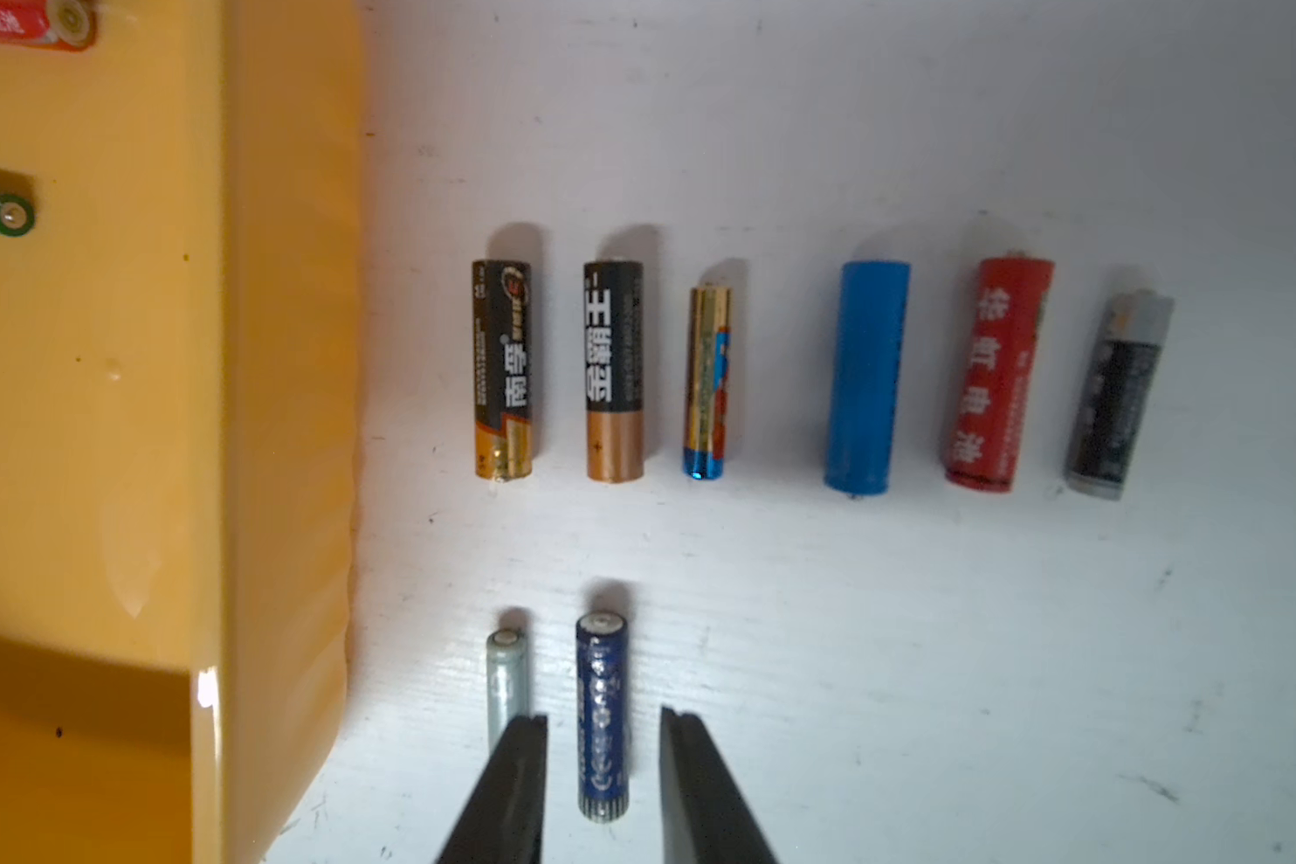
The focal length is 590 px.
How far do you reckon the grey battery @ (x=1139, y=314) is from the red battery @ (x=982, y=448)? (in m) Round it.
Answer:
0.04 m
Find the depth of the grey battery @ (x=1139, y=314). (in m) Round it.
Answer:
0.12 m
